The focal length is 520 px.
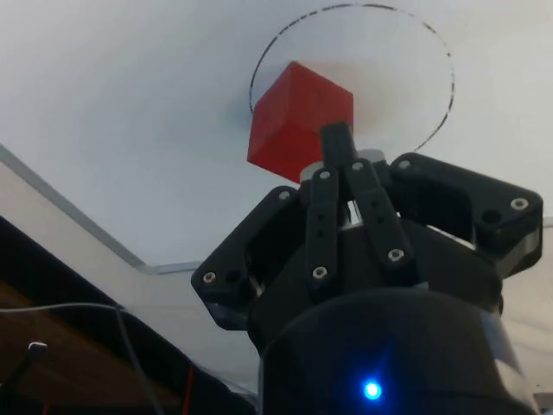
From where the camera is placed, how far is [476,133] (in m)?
0.367

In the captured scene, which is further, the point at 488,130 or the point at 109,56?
the point at 488,130

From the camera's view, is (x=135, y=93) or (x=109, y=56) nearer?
(x=109, y=56)

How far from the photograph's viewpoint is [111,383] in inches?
46.86

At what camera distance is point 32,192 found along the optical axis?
48.2 cm

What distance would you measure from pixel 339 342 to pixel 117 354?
1023 mm

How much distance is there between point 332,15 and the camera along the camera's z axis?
295mm

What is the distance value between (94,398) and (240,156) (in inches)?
43.76

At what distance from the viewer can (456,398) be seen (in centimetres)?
9.6

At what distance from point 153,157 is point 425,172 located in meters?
0.285

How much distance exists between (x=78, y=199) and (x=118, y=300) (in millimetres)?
251

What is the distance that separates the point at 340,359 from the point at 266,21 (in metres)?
0.240

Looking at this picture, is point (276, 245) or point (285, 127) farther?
point (285, 127)

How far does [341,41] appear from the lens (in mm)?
309

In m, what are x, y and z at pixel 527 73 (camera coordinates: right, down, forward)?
(0.150, -0.086, 0.320)

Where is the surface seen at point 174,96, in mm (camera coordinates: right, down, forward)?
(-70, -82, 357)

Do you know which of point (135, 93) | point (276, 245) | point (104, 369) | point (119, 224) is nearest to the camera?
point (276, 245)

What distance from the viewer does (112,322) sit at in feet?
3.118

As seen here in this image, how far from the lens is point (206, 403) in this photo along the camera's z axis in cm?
123.8

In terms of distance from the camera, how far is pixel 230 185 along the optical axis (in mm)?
442

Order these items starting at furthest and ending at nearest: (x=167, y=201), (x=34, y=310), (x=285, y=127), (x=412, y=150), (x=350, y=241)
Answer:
(x=34, y=310)
(x=167, y=201)
(x=412, y=150)
(x=285, y=127)
(x=350, y=241)

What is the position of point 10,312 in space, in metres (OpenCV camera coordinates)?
(-0.433, 0.155, 0.859)

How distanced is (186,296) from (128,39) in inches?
15.95
